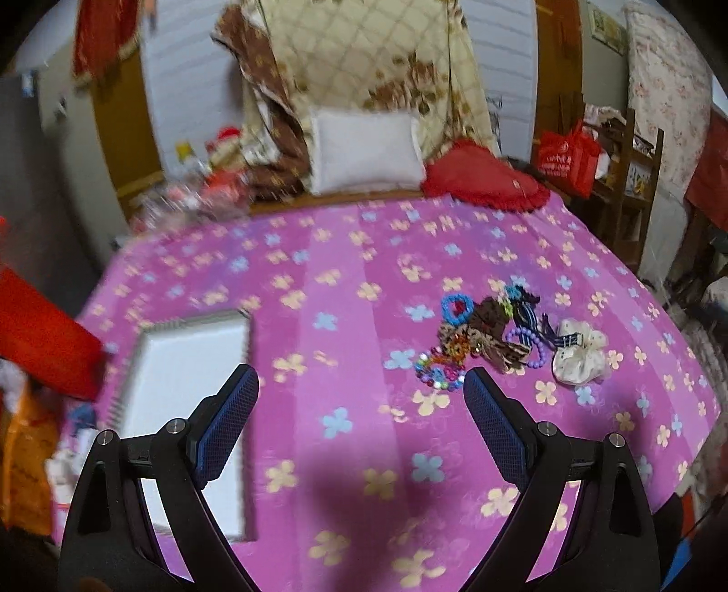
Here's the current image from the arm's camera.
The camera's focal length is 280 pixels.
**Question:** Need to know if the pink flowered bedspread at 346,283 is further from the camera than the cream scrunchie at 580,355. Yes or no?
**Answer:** Yes

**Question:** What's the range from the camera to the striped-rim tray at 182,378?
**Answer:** 35.0 cm

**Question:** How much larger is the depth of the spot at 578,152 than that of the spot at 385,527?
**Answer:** 63.0 cm

